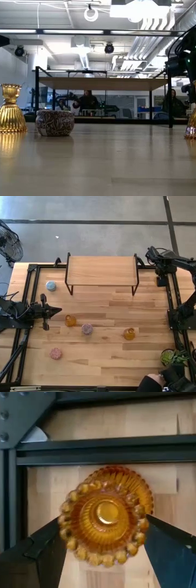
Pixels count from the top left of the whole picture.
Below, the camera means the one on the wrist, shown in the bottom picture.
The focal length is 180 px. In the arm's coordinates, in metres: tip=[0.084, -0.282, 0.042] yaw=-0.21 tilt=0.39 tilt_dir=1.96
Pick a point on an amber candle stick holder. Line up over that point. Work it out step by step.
Amber candle stick holder: pixel (105, 514)
Going straight down, the gripper lands at: (108, 520)
Gap right in the image ≈ 0.001 m
Gap up in the image ≈ 0.007 m
Image right, in the arm's axes = (cos(yaw), sin(yaw)) = (cos(-0.21), sin(-0.21)) = (0.978, -0.208)
Image up, in the arm's axes = (-sin(yaw), cos(yaw)) = (0.208, 0.978)
Move = gap right × image right + gap up × image up = 0.001 × (0.978, -0.208) + 0.007 × (0.208, 0.978) = (0.002, 0.007) m
Goal = tip + move = (0.084, -0.282) + (0.002, 0.007) = (0.086, -0.275) m
Length of the move = √(0.002² + 0.007²) = 0.007 m
Lined up before moving (within 0.02 m)? 0.007 < 0.02, so yes
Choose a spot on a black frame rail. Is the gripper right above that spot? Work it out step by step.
Black frame rail: pixel (132, 446)
Going straight down, the gripper lands at: (108, 520)
Gap right in the image ≈ 0.014 m
Gap up in the image ≈ 0.053 m
Image right, in the arm's axes = (cos(yaw), sin(yaw)) = (cos(-0.21), sin(-0.21)) = (0.978, -0.208)
Image up, in the arm's axes = (-sin(yaw), cos(yaw)) = (0.208, 0.978)
Move = gap right × image right + gap up × image up = 0.014 × (0.978, -0.208) + 0.053 × (0.208, 0.978) = (0.025, 0.049) m
Goal = tip + move = (0.084, -0.282) + (0.025, 0.049) = (0.109, -0.233) m
Length of the move = √(0.025² + 0.049²) = 0.055 m
Lined up (within 0.02 m)? 0.055 ≥ 0.02, so no
